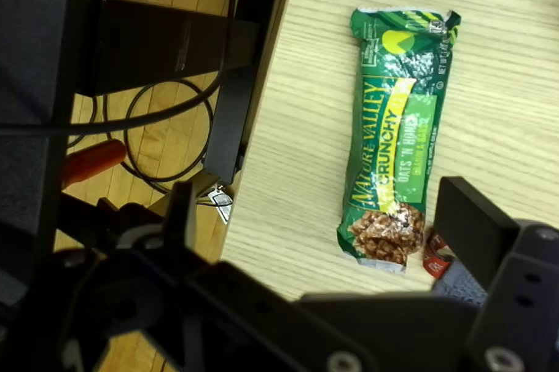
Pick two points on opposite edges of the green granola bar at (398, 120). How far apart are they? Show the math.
Real size ≈ 13.0 cm
Edges: (389, 269), (405, 10)
Apparent size = √((405 − 389)² + (269 − 10)²) = 259 px
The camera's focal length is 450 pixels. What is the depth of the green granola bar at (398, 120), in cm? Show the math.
Depth = focal length × real size ÷ apparent size = 450 × 13.0 ÷ 259 = 22.6 cm
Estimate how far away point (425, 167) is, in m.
0.215
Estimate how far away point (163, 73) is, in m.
0.483
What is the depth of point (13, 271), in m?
0.209
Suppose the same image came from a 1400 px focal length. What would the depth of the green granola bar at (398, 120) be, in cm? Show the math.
Depth = focal length × real size ÷ apparent size = 1400 × 13.0 ÷ 259 = 70.3 cm
